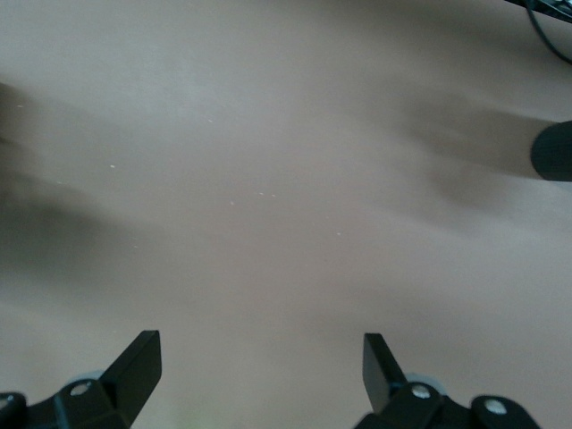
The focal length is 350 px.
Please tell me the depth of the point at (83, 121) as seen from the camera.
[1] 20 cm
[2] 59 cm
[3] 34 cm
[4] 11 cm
[2] 59 cm
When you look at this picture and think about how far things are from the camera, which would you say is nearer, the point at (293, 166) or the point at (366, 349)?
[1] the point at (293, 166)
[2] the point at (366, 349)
[2] the point at (366, 349)
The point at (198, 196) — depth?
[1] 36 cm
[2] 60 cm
[2] 60 cm
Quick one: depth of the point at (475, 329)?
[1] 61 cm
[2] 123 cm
[1] 61 cm
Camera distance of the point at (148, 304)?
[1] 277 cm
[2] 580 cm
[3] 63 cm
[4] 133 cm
[3] 63 cm
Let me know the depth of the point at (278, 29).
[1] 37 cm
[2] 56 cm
[2] 56 cm
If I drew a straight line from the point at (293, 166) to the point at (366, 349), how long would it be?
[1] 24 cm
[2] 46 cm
[2] 46 cm
